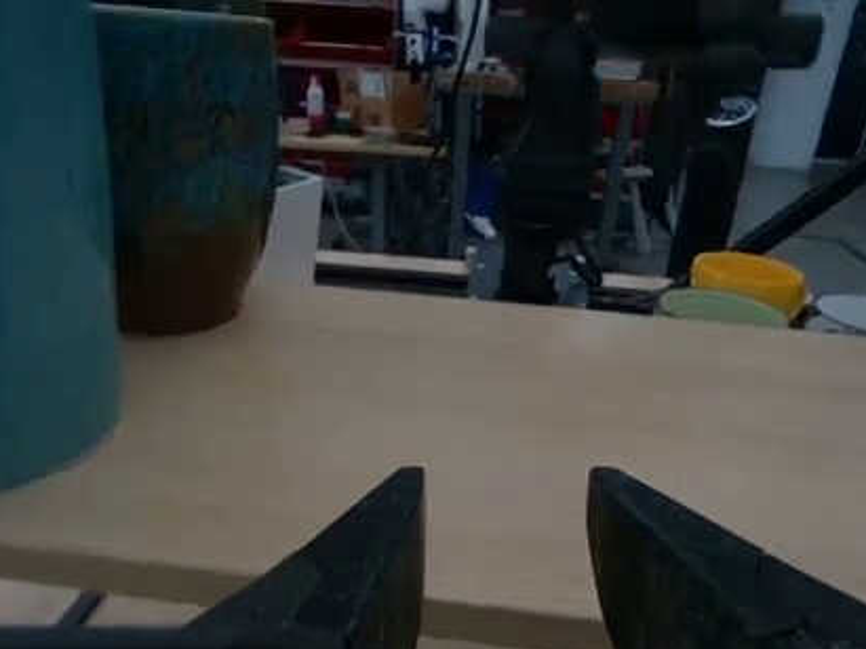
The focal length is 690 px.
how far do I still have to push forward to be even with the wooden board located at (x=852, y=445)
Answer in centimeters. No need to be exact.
11 cm
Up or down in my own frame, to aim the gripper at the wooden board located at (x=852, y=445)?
down
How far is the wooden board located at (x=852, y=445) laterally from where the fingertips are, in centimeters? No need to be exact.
right by 12 cm
